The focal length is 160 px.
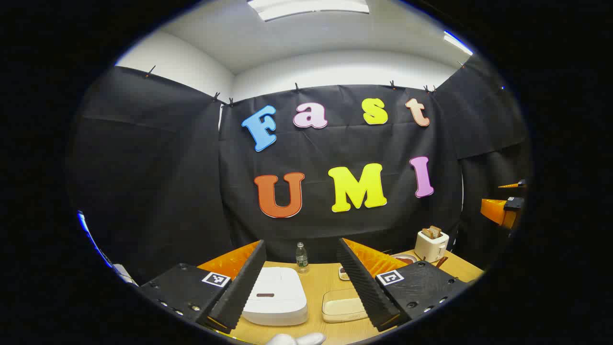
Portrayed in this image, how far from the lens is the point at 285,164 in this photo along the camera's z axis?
2.999 ft

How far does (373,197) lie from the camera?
31.39 inches

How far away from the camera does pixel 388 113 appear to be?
84.3cm

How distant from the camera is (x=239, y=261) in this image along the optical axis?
0.319 feet

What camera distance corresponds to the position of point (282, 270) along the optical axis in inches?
18.69

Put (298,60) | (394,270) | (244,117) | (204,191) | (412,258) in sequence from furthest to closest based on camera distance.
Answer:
(298,60) > (244,117) > (204,191) > (412,258) > (394,270)

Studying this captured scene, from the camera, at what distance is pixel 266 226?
2.714 feet

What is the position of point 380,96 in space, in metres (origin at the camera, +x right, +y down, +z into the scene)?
(0.531, -0.625, 0.866)

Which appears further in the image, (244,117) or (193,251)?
(244,117)

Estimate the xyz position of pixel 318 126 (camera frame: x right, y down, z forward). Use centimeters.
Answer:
(7.9, -33.4, 91.5)

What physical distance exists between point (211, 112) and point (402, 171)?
1.33 m

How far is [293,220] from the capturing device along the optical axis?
82.6cm

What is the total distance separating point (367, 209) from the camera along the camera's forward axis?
792 millimetres

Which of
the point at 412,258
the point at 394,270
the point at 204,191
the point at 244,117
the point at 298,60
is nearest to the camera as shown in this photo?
the point at 394,270

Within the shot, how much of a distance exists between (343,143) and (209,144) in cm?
84.9

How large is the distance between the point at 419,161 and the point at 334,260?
84.9 cm

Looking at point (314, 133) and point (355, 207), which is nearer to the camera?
point (355, 207)

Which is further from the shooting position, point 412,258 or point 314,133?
point 314,133

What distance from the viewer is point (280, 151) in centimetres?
92.7

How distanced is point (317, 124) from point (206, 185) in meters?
0.81

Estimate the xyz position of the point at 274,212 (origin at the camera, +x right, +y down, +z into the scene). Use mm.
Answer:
(-183, 257, 852)

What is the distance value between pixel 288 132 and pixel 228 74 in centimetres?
158.6

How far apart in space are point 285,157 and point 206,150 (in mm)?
520
